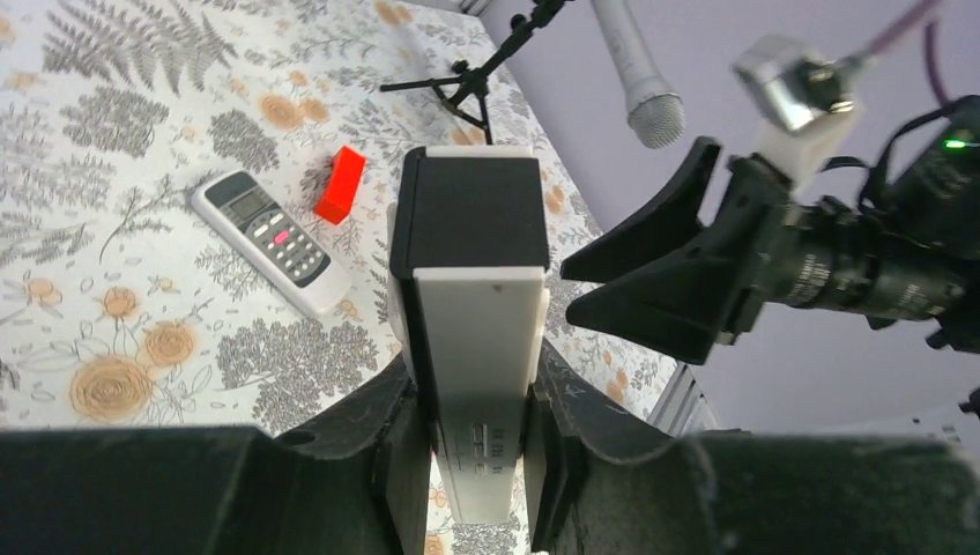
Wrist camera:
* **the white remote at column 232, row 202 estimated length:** 5.2 inches
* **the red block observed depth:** 17.5 inches
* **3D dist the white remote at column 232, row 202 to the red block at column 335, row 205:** 3.5 inches
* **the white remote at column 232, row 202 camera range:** 15.0 inches
